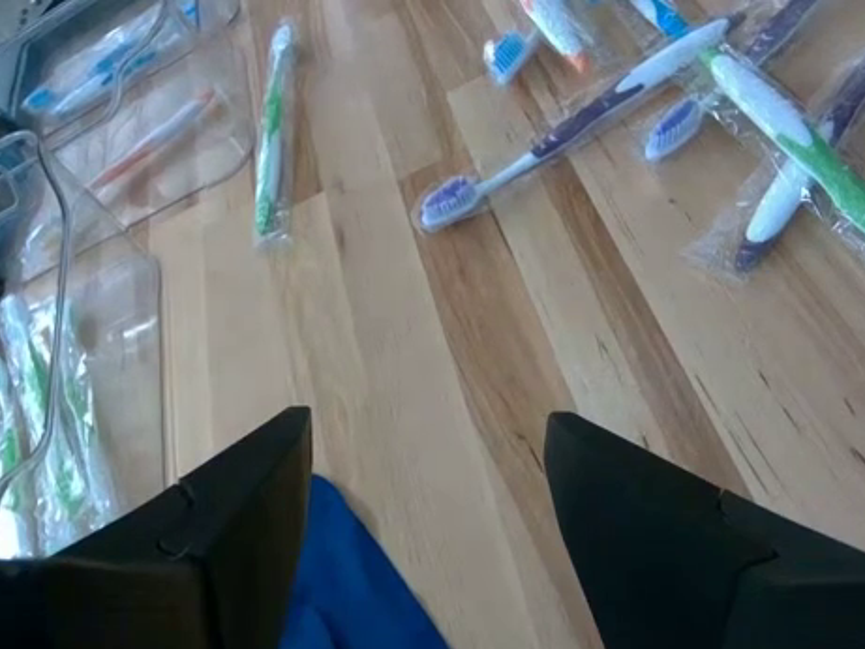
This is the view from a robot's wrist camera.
### I'm teleoperating. How do I nudge the gripper in its own frame to get to the green toothbrush @ x=757, y=96 (m)?
Right by 0.149 metres, up by 0.067 metres and forward by 0.179 metres

### How far do I shift left or right to line up with the blue cloth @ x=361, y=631 (m)?
Left by 0.018 metres

### Which way must you shift to be aligned with the purple handle @ x=777, y=38: left or right?
Right

### In the tool frame, where vertically is the blue cloth compared with the gripper's line of pointing (m)?
Down by 0.136 metres

### How far must the end effector move forward until its tips are level with the purple handle @ x=777, y=38 (m)?
0.214 metres

